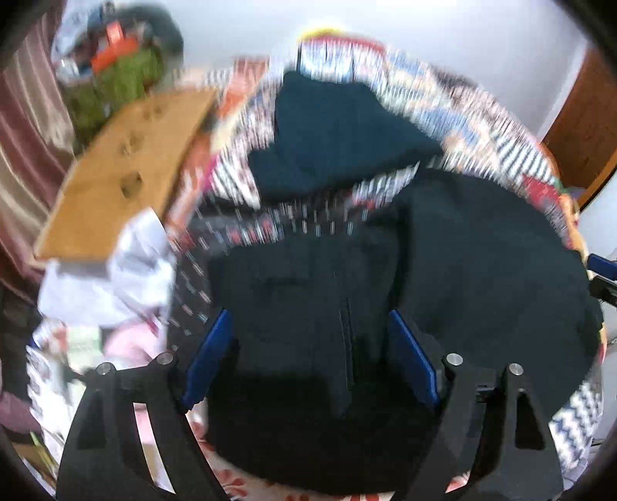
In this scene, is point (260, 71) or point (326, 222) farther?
point (260, 71)

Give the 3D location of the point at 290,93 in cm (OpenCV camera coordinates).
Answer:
(-3.4, -28.6, 36.7)

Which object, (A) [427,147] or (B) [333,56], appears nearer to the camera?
(A) [427,147]

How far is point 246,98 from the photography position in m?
0.43

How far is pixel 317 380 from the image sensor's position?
135 mm

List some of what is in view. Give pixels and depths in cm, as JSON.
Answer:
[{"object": "flat light-brown wooden board", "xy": [123, 173], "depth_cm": 32.1}]

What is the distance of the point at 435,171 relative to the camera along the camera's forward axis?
0.664 feet

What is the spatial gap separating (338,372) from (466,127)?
42.5 centimetres

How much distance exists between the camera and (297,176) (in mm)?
280

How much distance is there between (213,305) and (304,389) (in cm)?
9.8

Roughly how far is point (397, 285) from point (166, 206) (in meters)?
0.33

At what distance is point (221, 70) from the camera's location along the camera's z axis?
621 mm

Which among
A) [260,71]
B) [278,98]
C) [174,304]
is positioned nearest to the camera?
[174,304]

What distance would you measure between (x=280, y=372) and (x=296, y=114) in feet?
1.19

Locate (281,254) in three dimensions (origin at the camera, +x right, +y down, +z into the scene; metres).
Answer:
(-0.022, 0.005, 0.190)

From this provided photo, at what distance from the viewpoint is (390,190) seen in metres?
0.26

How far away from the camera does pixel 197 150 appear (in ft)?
1.33

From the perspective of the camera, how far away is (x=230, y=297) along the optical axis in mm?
171
